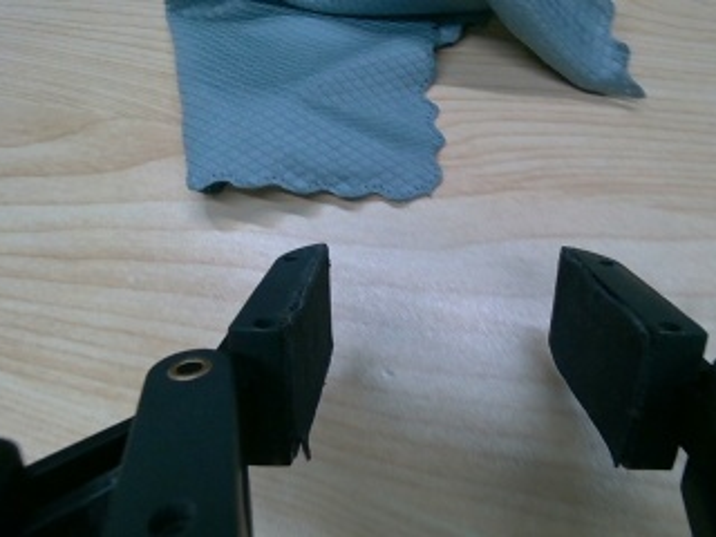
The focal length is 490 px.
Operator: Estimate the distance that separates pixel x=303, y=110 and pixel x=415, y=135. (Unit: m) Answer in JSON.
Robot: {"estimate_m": 0.033}
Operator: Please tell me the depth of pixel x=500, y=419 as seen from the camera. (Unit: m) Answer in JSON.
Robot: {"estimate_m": 0.104}
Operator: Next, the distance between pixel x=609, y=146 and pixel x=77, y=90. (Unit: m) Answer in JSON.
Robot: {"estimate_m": 0.180}
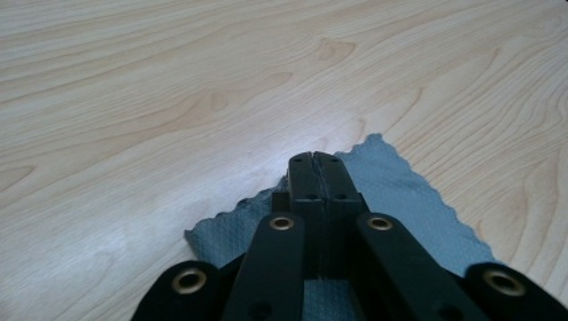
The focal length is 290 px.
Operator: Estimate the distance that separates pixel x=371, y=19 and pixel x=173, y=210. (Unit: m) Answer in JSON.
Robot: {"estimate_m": 0.231}
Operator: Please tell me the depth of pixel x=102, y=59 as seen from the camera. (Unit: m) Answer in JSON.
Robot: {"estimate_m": 0.191}
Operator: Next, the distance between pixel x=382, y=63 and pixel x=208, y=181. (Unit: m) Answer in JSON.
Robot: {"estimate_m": 0.167}
